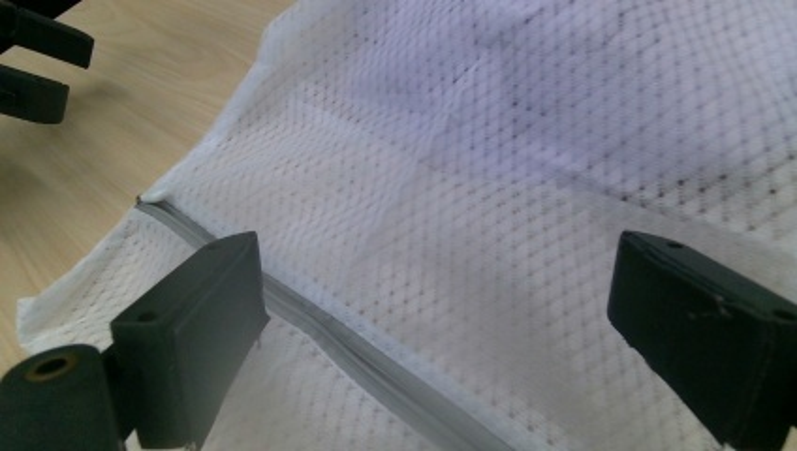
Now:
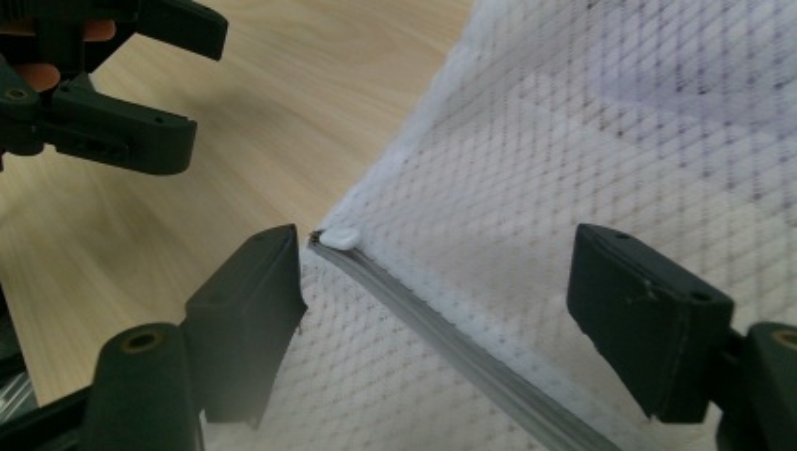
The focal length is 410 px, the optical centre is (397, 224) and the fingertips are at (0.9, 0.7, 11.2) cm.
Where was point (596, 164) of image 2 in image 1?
[343, 142]
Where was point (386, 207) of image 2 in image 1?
[197, 176]
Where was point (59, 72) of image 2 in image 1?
out of view
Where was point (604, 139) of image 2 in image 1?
[348, 125]
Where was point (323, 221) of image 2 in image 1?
[150, 188]
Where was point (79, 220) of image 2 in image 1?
out of view
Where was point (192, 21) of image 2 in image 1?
[64, 38]
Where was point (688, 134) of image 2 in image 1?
[401, 121]
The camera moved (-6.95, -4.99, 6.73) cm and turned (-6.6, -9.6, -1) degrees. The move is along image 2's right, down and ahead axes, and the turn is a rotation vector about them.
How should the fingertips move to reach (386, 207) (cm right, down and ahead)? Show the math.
In image 1: (197, 176)
Lens distortion: small
Without the rotation = (197, 176) rotated by (6.6, 9.6, 1) degrees = (275, 129)
Disparity in x = 275 - 386 = -111 px
Pixels from centre = 275 - 397 = -122 px
Depth = (focal length * move right - pixels from centre * move ahead) / disparity = (410 * (-6.95) - (-122) * 6.73) / (-111) = (-2849.5 - (-821.06)) / (-111) = -2028.44 / (-111) = 18.3 cm
Right of the camera = (x - centre x) * depth / focal length = (386 - 397) * 18.3 / 410 = -0.5 cm
Down from the camera = (y - centre y) * depth / focal length = (207 - 224) * 18.3 / 410 = -0.8 cm
Offset = (right, down, depth) - fingertips = (-0.5, -0.8, 18.3) - (0.9, 0.7, 11.2) = (-1.4, -1.5, 7.1) cm
Between the fingers? no
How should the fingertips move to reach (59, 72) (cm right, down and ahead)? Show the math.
In image 1: out of view, so can't triangulate
Estimated depth ~ 18.7 cm
Right of the camera ~ -15.6 cm
Down from the camera ~ -7.0 cm
Offset = (right, down, depth) - fingertips = (-15.6, -7.0, 18.7) - (0.9, 0.7, 11.2) = (-16.5, -7.7, 7.5) cm
Between the fingers? no
